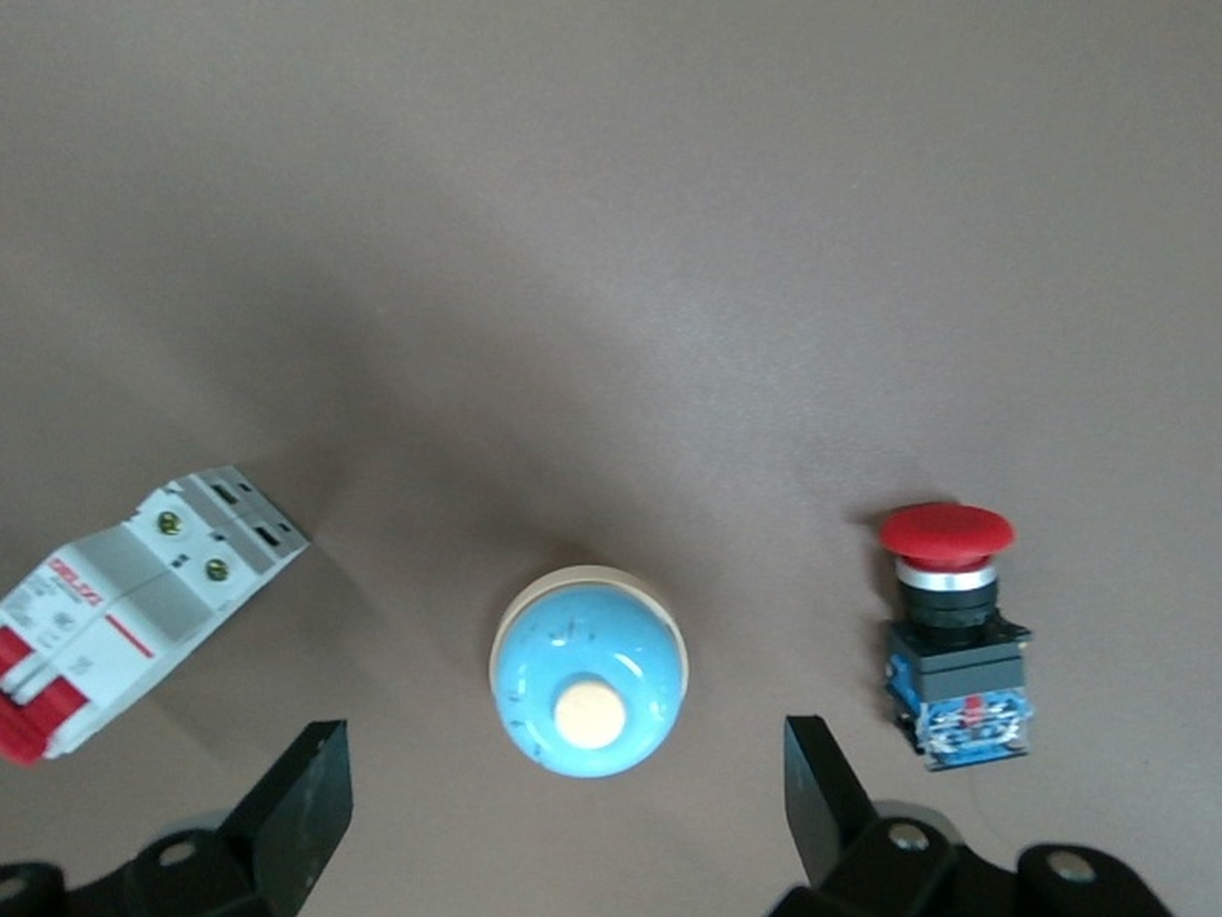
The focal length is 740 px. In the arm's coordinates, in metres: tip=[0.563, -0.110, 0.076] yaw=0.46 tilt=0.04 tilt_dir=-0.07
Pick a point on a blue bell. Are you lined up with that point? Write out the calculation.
Blue bell: at (589, 669)
Going straight down, the gripper lands at: (570, 646)
Error right in the picture ≈ 0.005 m
Error up in the picture ≈ -0.007 m
Picture right, in the arm's axes = (cos(yaw), sin(yaw)) = (cos(0.46), sin(0.46)) = (0.896, 0.444)
Picture up, in the arm's axes = (-sin(yaw), cos(yaw)) = (-0.444, 0.896)
Move = error right × picture right + error up × picture up = 0.005 × (0.896, 0.444) + (-0.007) × (-0.444, 0.896) = (0.008, -0.004) m
Goal = tip + move = (0.563, -0.110) + (0.008, -0.004) = (0.571, -0.114) m
Length of the move = √(0.008² + (-0.004)²) = 0.009 m
Lined up (within 0.02 m)? 0.009 < 0.02, so yes
